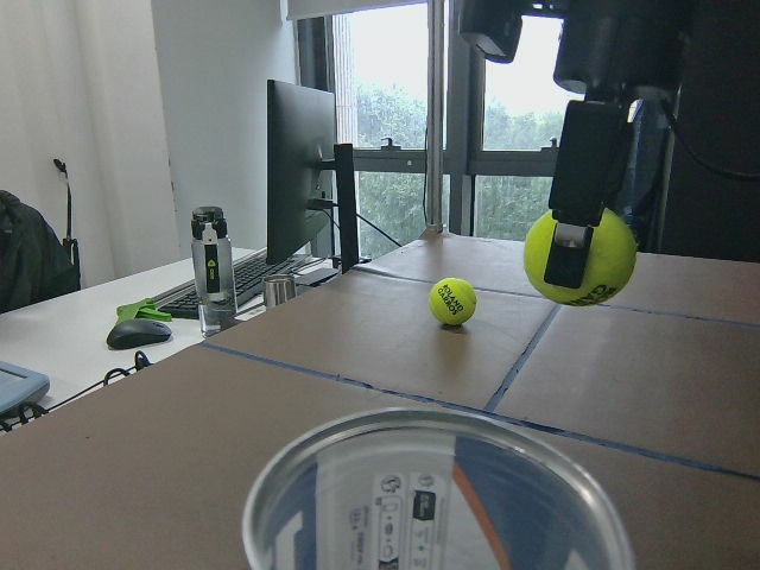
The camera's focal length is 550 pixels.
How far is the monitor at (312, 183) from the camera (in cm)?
112.2
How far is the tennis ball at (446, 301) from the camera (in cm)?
77.2
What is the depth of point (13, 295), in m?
1.196
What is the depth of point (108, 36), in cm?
213.8
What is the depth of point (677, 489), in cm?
43.6
